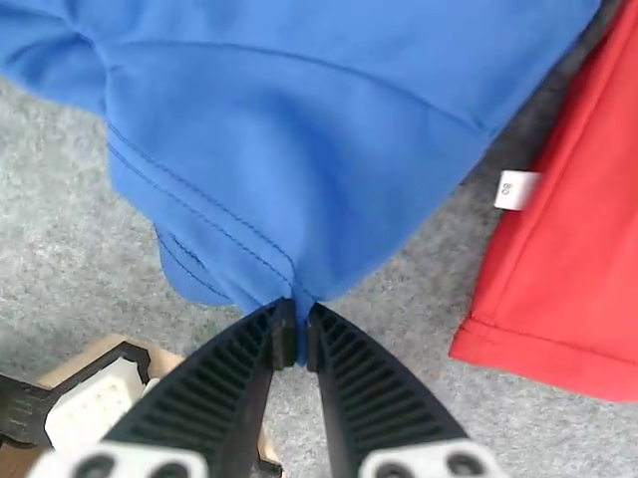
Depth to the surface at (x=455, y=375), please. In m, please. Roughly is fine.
0.24 meters.
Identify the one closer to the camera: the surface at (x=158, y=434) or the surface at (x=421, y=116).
The surface at (x=158, y=434).
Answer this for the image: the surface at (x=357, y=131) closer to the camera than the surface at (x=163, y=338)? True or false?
True.
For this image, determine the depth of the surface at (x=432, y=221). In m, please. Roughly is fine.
0.20 meters.
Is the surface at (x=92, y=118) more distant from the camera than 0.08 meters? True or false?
True.
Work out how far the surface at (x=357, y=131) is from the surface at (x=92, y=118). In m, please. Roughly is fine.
0.11 meters.
